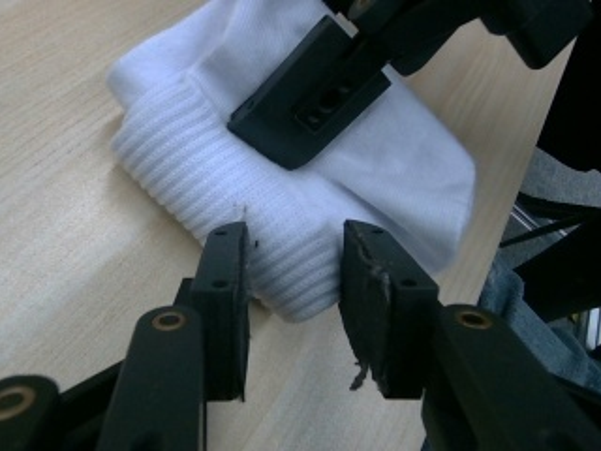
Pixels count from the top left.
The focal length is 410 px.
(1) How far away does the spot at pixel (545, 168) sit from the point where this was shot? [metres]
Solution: Roughly 1.330 metres.
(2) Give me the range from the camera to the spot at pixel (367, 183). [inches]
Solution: Roughly 4.9 inches.
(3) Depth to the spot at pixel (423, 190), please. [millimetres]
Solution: Roughly 128 millimetres.
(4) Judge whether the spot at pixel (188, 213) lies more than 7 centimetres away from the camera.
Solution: Yes.
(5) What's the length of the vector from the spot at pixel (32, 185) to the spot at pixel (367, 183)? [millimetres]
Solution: Roughly 97 millimetres.
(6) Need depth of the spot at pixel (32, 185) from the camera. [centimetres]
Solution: Roughly 10.8 centimetres.
